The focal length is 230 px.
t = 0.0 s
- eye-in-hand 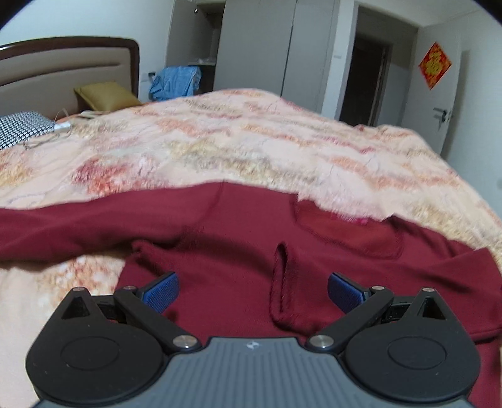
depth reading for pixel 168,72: 2.02 m
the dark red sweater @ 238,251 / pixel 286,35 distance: 2.81 m
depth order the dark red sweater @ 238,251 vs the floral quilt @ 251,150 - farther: the floral quilt
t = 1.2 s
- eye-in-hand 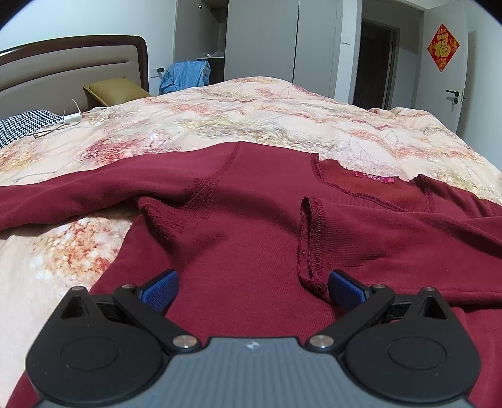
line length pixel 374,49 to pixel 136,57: 3.74 m
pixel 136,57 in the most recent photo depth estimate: 1.39 m
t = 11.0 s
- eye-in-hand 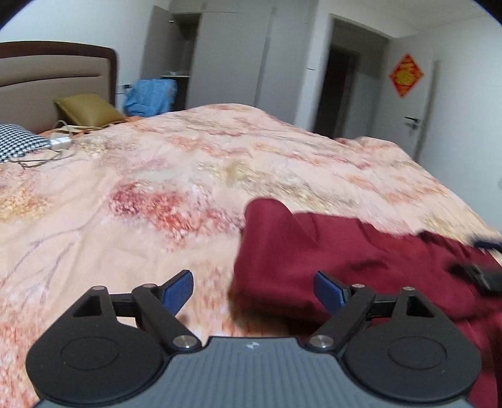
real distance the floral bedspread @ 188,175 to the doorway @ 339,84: 4.36 m
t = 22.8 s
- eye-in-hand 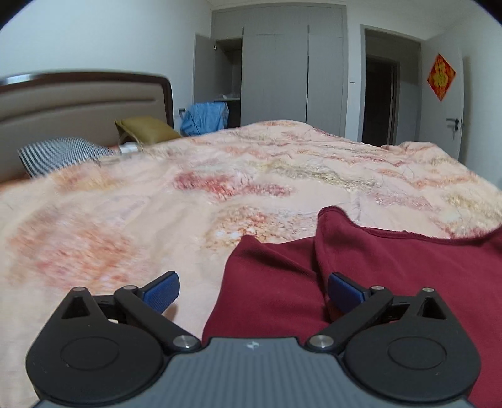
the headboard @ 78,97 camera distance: 0.98 m
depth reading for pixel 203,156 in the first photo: 0.44 m
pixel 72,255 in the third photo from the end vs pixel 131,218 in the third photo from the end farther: pixel 131,218 in the third photo from the end
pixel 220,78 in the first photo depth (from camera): 2.43 m
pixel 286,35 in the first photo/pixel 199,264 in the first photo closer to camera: pixel 199,264 in the first photo
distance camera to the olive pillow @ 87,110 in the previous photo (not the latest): 0.99 m
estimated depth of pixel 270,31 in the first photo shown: 2.04 m
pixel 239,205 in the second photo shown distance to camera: 0.19 m
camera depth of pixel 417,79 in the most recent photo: 2.74 m
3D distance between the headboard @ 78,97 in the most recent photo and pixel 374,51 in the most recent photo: 4.17 m
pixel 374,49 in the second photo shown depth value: 2.88 m
